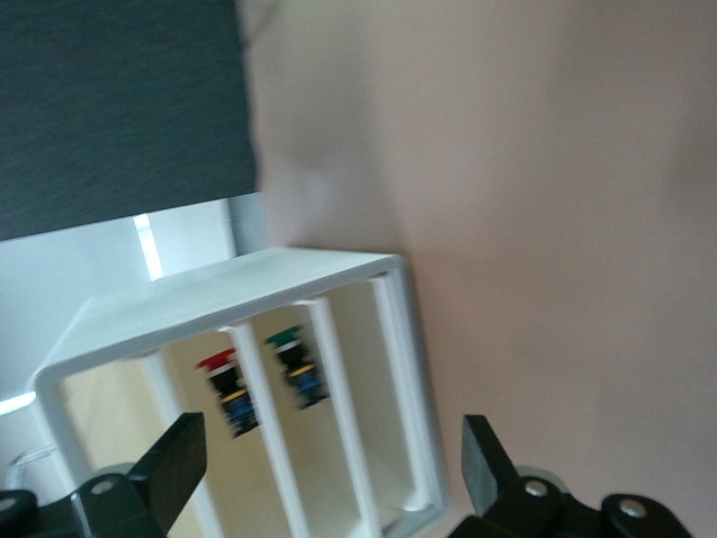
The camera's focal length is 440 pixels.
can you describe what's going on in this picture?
a white unit with several compartments appears tilted in the view, with two small toy-like figures inside it. there's a plain pinkish-beige surface on the right and a dark panel at the top left. two black gripper fingers poke in from the bottom.

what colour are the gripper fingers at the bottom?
they're black.

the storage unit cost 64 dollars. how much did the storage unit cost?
it cost 64 dollars.

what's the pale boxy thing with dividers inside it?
a white shelf unit

Let me know the depth of the spot at pixel column 226, row 389. Round it.
16 inches

